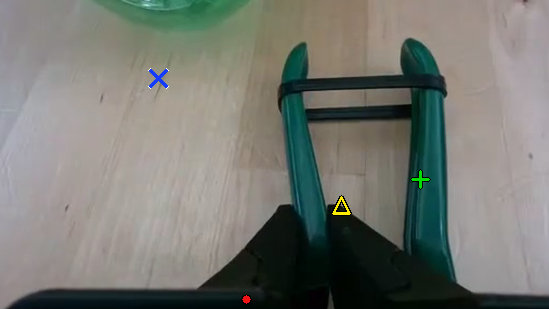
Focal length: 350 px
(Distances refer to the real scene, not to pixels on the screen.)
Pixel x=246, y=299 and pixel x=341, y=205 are 7.8 cm apart.
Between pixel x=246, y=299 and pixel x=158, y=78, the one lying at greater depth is pixel x=158, y=78.
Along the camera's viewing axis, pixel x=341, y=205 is 10.9 cm out.
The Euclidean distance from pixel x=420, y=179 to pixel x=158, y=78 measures 10.6 cm.
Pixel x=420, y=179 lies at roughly 10.2 cm from the camera.
